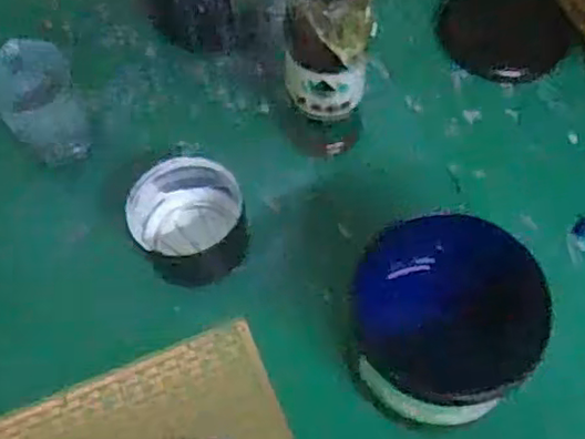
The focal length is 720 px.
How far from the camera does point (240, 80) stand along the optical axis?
688mm

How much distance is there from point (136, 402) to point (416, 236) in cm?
24.2

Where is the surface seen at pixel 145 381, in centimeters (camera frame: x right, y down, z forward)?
(-11.2, 12.3, 55.4)

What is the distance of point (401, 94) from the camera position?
66.5 centimetres

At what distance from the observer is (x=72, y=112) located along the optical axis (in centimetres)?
63.1

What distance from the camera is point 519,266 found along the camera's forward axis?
1.526 feet

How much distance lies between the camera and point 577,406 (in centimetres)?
53.6

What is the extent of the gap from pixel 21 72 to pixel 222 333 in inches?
11.11

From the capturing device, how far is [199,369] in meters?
0.555

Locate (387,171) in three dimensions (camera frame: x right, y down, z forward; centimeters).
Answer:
(8.3, -4.3, 63.3)

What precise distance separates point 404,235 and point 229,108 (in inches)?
9.53

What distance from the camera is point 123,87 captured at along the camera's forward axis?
659mm

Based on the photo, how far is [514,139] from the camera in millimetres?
654

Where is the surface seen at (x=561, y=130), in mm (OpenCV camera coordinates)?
(246, -83, 662)

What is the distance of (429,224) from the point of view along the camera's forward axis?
498 mm

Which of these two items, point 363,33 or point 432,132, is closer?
point 363,33

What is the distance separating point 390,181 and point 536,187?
0.127 metres

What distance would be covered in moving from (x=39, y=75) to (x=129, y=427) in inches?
12.10

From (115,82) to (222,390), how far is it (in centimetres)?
30.0
